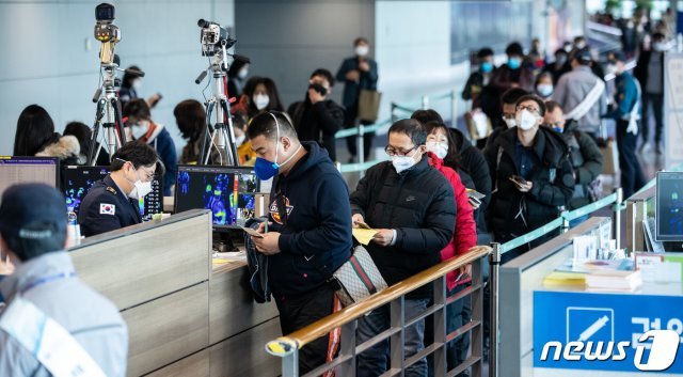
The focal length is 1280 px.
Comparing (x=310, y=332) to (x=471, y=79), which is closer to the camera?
(x=310, y=332)

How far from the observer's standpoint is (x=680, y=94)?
9344 mm

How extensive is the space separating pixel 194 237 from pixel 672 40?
3571 centimetres

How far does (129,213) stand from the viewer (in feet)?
19.1

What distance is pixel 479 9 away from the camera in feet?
84.8

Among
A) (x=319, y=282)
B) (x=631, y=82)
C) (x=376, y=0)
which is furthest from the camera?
(x=376, y=0)

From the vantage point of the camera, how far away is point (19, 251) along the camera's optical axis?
3.29m

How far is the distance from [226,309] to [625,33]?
32.1 m

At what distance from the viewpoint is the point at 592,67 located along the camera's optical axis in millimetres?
14875

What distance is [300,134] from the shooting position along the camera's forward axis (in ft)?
36.3

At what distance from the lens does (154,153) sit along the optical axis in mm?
5965

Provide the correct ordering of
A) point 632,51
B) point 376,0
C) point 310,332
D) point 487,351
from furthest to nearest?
point 632,51 > point 376,0 > point 487,351 > point 310,332

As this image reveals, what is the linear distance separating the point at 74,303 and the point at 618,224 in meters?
5.23

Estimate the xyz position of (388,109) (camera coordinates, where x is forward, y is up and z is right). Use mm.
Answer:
(18953, 1172, 705)

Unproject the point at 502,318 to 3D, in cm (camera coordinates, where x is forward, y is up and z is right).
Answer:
(448, -46, 56)

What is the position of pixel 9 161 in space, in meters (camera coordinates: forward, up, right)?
(6.64, 0.14, -1.73)

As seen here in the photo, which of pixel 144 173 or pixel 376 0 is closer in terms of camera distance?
pixel 144 173

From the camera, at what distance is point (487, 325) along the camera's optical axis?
767 cm

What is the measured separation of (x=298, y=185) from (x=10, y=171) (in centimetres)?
190

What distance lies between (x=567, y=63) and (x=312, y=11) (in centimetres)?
374

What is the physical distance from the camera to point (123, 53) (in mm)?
13031

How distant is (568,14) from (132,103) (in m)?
31.3

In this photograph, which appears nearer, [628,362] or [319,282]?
[628,362]
